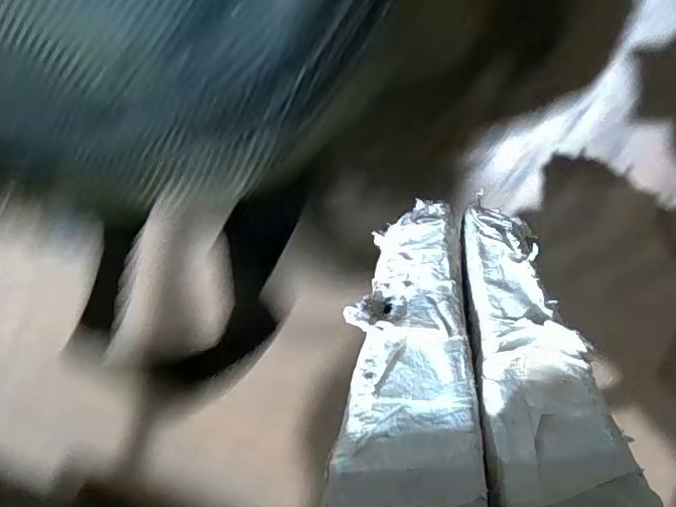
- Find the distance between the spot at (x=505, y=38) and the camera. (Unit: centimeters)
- ~23 centimeters
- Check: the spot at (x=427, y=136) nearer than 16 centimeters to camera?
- no
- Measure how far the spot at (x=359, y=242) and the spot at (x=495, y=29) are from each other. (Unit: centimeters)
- ~10 centimeters
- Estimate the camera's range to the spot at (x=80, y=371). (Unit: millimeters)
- ~361 millimeters
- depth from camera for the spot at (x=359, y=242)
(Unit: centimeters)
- ~28 centimeters
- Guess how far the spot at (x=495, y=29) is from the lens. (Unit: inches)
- ~9 inches
